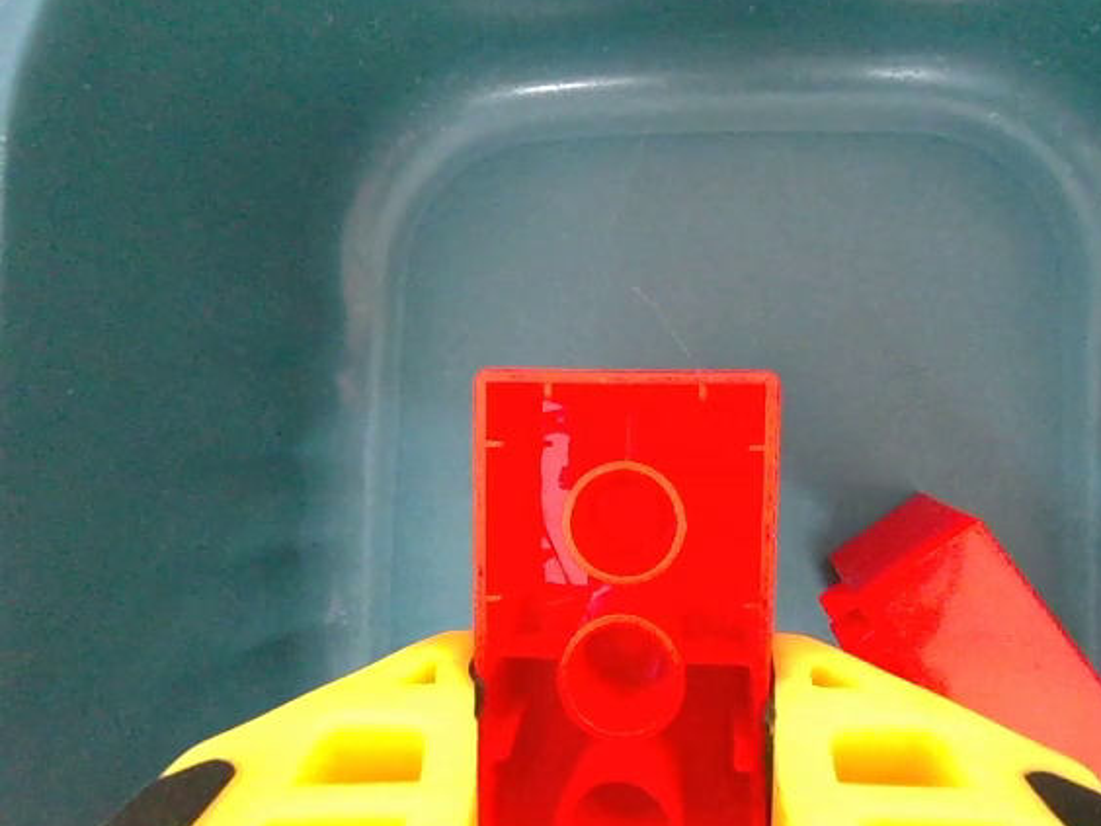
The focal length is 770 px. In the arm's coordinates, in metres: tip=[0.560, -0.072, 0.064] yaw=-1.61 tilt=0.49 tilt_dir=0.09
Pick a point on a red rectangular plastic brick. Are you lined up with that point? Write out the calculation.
Red rectangular plastic brick: pixel (625, 516)
Going straight down, the gripper lands at: (624, 682)
Gap right in the picture ≈ 0.002 m
Gap up in the picture ≈ 0.022 m
Picture right, in the arm's axes = (cos(yaw), sin(yaw)) = (cos(-1.61), sin(-1.61)) = (-0.039, -0.999)
Picture up, in the arm's axes = (-sin(yaw), cos(yaw)) = (0.999, -0.039)
Move = gap right × picture right + gap up × picture up = 0.002 × (-0.039, -0.999) + 0.022 × (0.999, -0.039) = (0.022, -0.003) m
Goal = tip + move = (0.560, -0.072) + (0.022, -0.003) = (0.582, -0.075) m
Length of the move = √(0.022² + (-0.003)²) = 0.022 m
Lined up (within 0.02 m)? 0.022 ≥ 0.02, so no
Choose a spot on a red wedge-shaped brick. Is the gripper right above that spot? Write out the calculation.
Red wedge-shaped brick: pixel (996, 660)
Going straight down, the gripper lands at: (624, 682)
Gap right in the picture ≈ 0.047 m
Gap up in the picture ≈ 0.000 m
Picture right, in the arm's axes = (cos(yaw), sin(yaw)) = (cos(-1.61), sin(-1.61)) = (-0.039, -0.999)
Picture up, in the arm's axes = (-sin(yaw), cos(yaw)) = (0.999, -0.039)
Move = gap right × picture right + gap up × picture up = 0.047 × (-0.039, -0.999) + 0.000 × (0.999, -0.039) = (-0.002, -0.047) m
Goal = tip + move = (0.560, -0.072) + (-0.002, -0.047) = (0.558, -0.119) m
Length of the move = √((-0.002)² + (-0.047)²) = 0.047 m
Lined up (within 0.02 m)? 0.047 ≥ 0.02, so no
